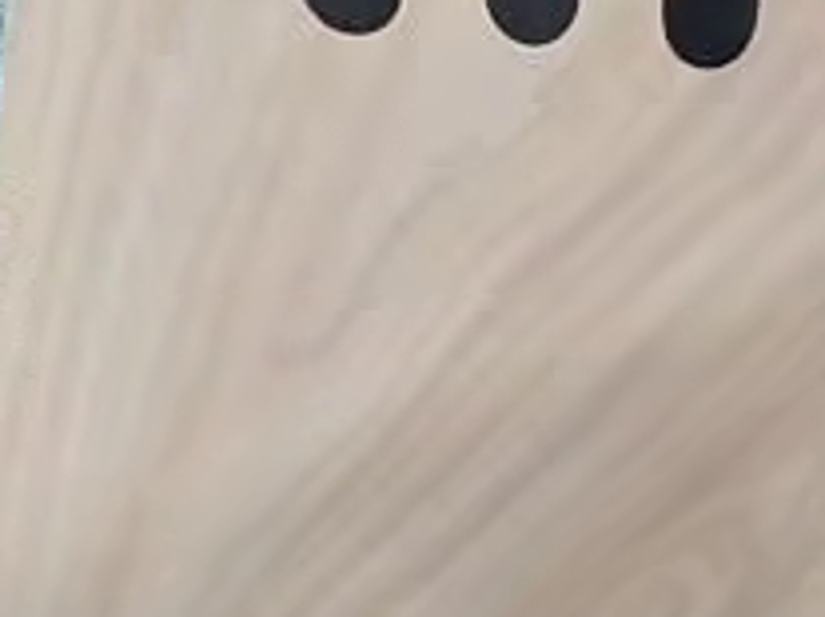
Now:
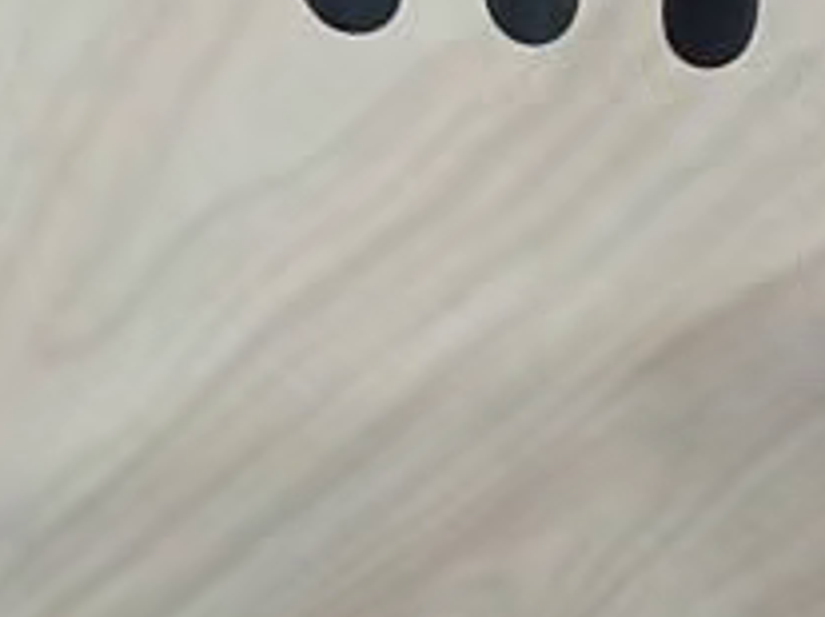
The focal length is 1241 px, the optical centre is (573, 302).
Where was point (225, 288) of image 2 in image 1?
[446, 276]
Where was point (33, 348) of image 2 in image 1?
[266, 359]
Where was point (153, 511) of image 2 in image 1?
[396, 493]
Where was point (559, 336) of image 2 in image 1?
[790, 273]
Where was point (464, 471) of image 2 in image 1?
[699, 417]
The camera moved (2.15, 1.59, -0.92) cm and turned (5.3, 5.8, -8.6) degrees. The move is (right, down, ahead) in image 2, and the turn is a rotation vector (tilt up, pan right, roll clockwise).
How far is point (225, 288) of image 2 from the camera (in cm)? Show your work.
Match in image 1: (446, 276)
Lens distortion: small
Without the rotation = (446, 276) rotated by (-5.3, -5.8, 8.6) degrees = (314, 363)
Disparity in x = 314 - 225 = 89 px
Pixels from centre = 314 - 573 = -259 px
Depth = (focal length * move right - pixels from centre * move ahead) / disparity = (1241 * 2.15 - (-259) * (-0.92)) / 89 = (2668.15 - 238.28) / 89 = 2429.87 / 89 = 27.3 cm
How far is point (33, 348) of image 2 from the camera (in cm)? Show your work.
Match in image 1: (266, 359)
Lens distortion: small
Without the rotation = (266, 359) rotated by (-5.3, -5.8, 8.6) degrees = (112, 420)
Disparity in x = 112 - 33 = 79 px
Pixels from centre = 112 - 573 = -461 px
Depth = (focal length * move right - pixels from centre * move ahead) / disparity = (1241 * 2.15 - (-461) * (-0.92)) / 79 = (2668.15 - 424.12) / 79 = 2244.03 / 79 = 28.4 cm
